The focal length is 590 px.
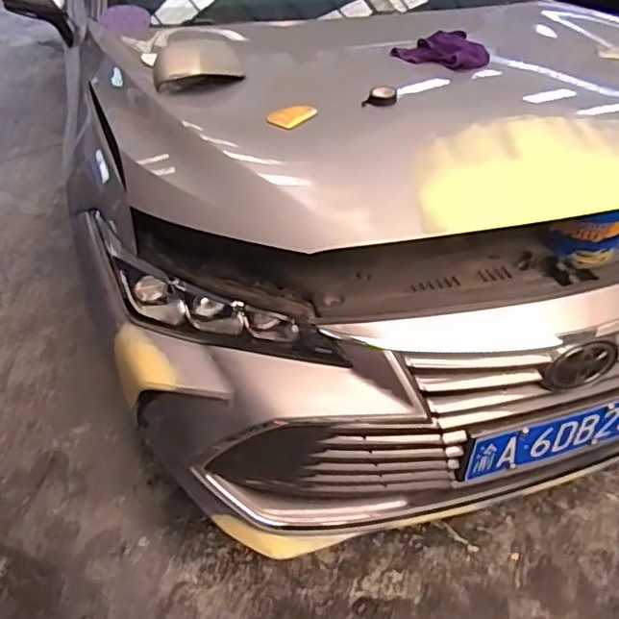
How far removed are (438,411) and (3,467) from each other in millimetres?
1425

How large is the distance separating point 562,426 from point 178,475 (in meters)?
0.895

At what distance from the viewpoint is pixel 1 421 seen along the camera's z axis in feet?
6.603

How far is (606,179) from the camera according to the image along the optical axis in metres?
1.078

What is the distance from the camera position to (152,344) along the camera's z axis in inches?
48.32

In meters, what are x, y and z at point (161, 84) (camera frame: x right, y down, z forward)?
(-0.311, -0.475, 1.252)

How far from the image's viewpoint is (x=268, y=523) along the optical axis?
1.340 meters

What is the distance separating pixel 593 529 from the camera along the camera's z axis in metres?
1.642

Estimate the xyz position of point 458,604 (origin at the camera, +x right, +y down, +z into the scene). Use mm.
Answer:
(371, 736, 1486)

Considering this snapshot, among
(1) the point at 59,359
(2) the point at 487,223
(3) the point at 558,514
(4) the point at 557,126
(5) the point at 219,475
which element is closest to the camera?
(2) the point at 487,223

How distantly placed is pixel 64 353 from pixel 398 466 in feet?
4.858

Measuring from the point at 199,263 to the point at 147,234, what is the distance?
123 millimetres

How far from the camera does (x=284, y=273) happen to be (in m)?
1.187

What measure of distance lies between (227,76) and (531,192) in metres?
0.743

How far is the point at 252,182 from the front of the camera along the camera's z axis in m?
1.110

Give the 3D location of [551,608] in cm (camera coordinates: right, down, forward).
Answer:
(60.2, 74.6, 148.1)

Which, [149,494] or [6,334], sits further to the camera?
[6,334]

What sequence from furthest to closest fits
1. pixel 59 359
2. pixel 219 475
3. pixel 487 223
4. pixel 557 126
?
pixel 59 359 → pixel 219 475 → pixel 557 126 → pixel 487 223

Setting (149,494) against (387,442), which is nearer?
(387,442)

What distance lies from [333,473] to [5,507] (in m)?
1.073

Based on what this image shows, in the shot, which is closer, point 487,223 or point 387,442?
point 487,223

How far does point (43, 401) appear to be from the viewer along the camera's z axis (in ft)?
6.824

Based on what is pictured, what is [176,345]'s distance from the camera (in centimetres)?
121.5
